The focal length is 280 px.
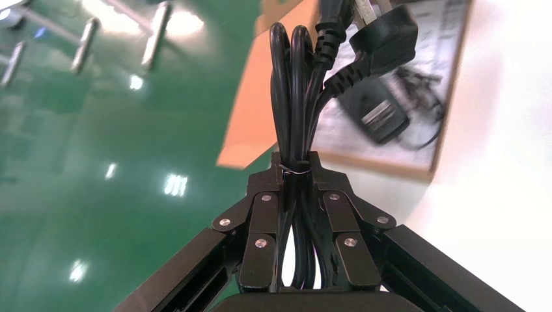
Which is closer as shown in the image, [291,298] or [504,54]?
[291,298]

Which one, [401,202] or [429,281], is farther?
[401,202]

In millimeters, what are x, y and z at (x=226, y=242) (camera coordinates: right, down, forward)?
(-18, 30, 101)

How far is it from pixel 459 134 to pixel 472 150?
23 mm

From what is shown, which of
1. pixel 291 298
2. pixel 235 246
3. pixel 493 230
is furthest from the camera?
pixel 493 230

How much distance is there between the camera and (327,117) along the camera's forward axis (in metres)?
0.397

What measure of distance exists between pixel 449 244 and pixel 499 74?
0.660 feet

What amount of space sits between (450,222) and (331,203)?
25.9 centimetres

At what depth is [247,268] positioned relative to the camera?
3.34 inches

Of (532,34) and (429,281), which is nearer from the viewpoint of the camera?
(429,281)

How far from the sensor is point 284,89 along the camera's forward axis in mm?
143

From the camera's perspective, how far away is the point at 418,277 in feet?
0.293

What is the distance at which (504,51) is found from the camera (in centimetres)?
32.2

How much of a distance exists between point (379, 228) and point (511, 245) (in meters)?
0.277

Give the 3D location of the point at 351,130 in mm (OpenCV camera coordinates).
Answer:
(99, -39, 374)

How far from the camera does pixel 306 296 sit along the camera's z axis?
0.237 feet

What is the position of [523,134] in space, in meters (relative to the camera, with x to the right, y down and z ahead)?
(0.264, -0.026, 0.300)

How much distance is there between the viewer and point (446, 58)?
1.115 ft

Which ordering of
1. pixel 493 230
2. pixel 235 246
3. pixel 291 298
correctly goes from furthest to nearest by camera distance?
1. pixel 493 230
2. pixel 235 246
3. pixel 291 298

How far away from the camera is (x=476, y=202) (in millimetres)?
303

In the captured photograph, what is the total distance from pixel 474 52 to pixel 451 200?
180 mm

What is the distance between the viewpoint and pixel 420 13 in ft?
1.197

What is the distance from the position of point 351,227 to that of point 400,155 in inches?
10.67
